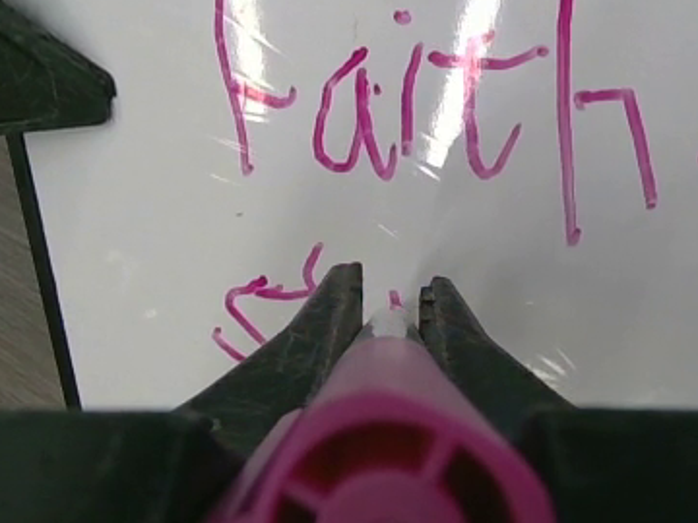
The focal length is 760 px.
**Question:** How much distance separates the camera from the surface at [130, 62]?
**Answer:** The depth at the surface at [130, 62] is 196 mm.

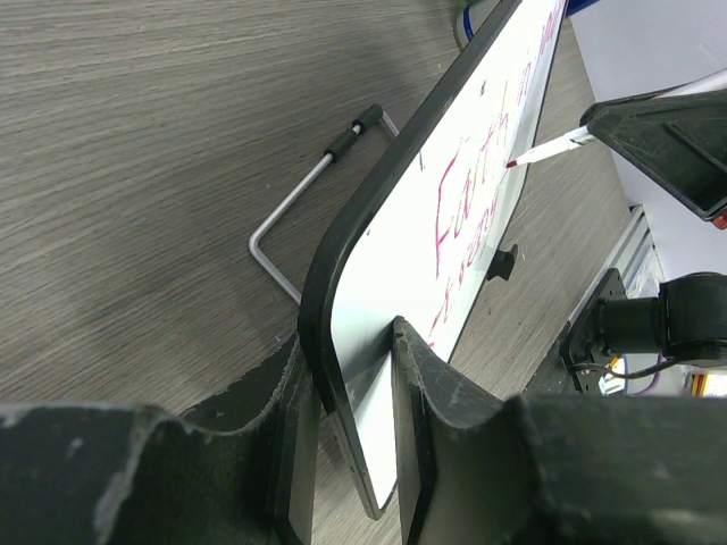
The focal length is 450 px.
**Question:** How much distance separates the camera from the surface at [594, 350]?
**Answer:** The depth at the surface at [594, 350] is 495 mm.

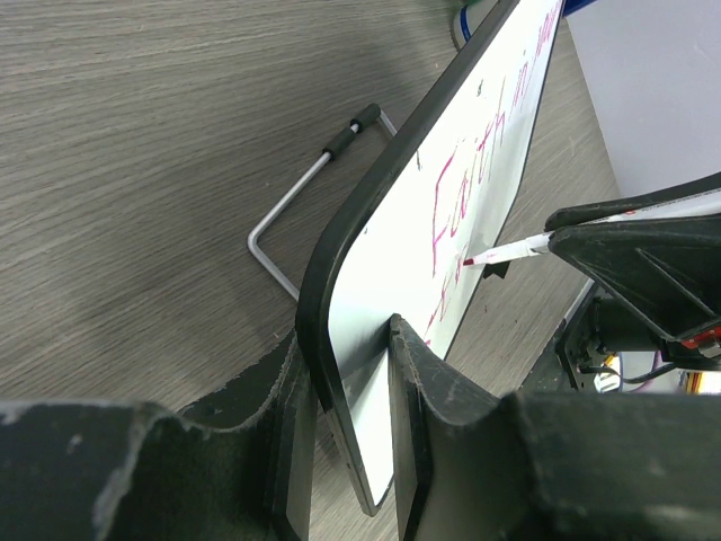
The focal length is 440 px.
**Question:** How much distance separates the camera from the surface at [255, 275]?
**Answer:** The depth at the surface at [255, 275] is 237 mm.

